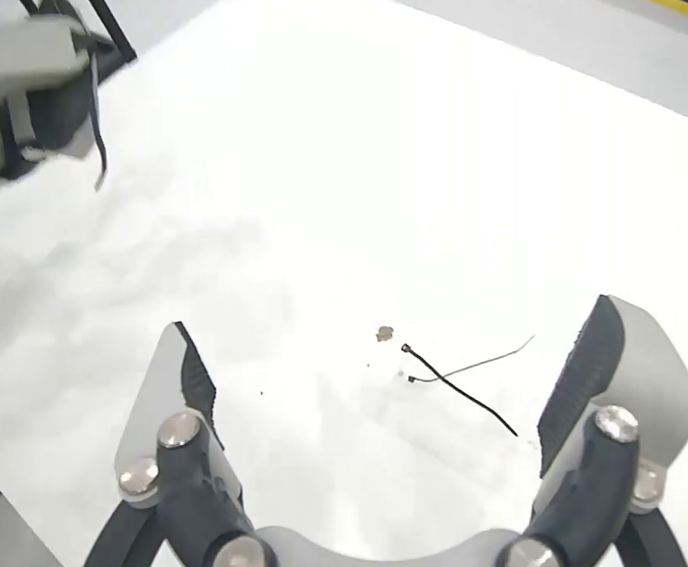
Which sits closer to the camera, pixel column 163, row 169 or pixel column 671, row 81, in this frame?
pixel column 163, row 169
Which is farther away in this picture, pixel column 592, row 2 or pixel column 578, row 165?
pixel column 592, row 2
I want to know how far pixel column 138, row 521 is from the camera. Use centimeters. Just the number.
8.3
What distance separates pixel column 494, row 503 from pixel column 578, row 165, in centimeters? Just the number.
29.1
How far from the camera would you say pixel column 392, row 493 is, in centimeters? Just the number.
25.1
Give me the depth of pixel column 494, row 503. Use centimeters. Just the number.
24.1
